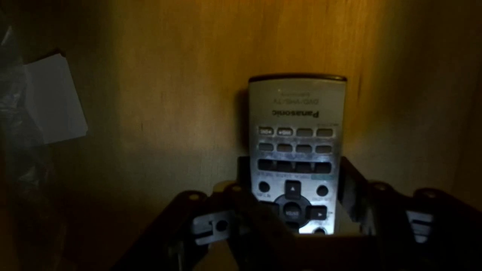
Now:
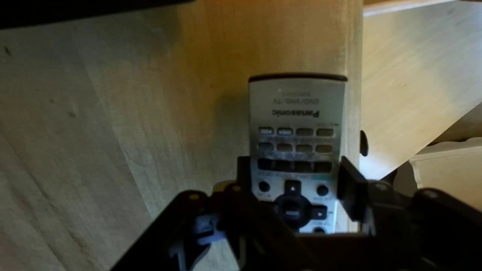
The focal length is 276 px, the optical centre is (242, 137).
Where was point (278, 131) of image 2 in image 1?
moved
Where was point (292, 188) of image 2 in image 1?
moved
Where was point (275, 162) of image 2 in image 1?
moved
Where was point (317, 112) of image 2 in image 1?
moved
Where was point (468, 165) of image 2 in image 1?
out of view
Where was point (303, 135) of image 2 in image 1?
moved
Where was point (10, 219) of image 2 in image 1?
out of view
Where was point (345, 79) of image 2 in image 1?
moved
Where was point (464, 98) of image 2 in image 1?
out of view
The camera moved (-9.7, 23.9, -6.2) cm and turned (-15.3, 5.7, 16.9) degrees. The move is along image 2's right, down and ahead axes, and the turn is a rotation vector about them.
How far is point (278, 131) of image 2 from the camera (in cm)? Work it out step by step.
Same point in image 1: it moved, so can't triangulate
Depth by eye ≈ 14.7 cm
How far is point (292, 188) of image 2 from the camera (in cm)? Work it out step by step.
Same point in image 1: it moved, so can't triangulate
Depth by eye ≈ 15.3 cm
